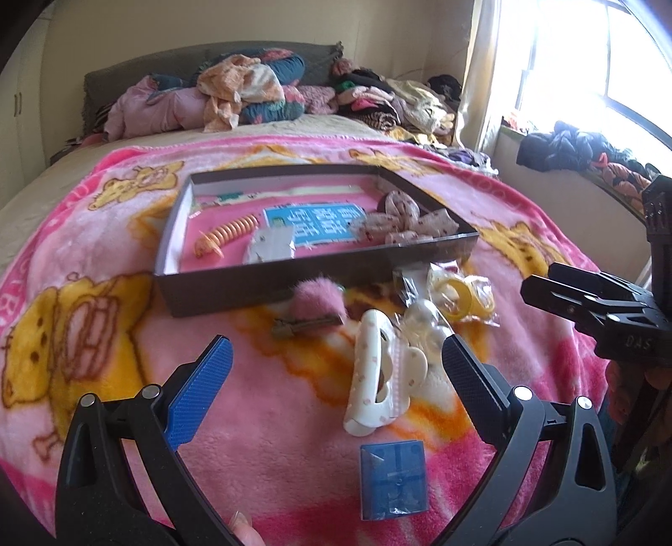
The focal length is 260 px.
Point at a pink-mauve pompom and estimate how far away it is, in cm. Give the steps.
Location: (316, 298)
Opposite edges: (292, 298), (343, 300)
Size in the image = √((343 - 292)² + (300 - 298)²) = 51 px
Real size ≈ 3.2 cm
Depth = focal length × real size / size in the image = 260 × 3.2 / 51 = 16.3 cm
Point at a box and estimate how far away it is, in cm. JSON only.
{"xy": [213, 289], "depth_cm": 16.1}
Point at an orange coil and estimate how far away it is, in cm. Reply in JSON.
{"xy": [208, 243], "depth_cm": 21.2}
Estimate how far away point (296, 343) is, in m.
0.17
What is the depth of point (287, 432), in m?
0.12
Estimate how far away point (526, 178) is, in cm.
131.4
